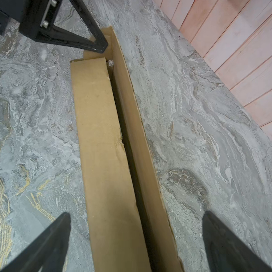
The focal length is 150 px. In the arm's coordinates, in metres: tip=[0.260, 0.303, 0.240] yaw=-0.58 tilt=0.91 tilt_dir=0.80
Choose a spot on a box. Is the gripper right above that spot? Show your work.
Box: pixel (98, 141)
Going straight down, the gripper lands at: (119, 215)
Gap right in the picture ≈ -0.026 m
Gap up in the picture ≈ 0.069 m
Picture right, in the arm's axes = (cos(yaw), sin(yaw)) = (cos(-0.58), sin(-0.58)) = (0.836, -0.548)
Picture up, in the arm's axes = (-sin(yaw), cos(yaw)) = (0.548, 0.836)
Move = gap right · picture right + gap up · picture up = -0.026 · (0.836, -0.548) + 0.069 · (0.548, 0.836) = (0.016, 0.072) m
Goal = tip + move = (0.260, 0.303) + (0.016, 0.072) = (0.276, 0.375) m
Length of the move = √(0.016² + 0.072²) = 0.074 m
Lined up (within 0.02 m)? 0.074 ≥ 0.02, so no
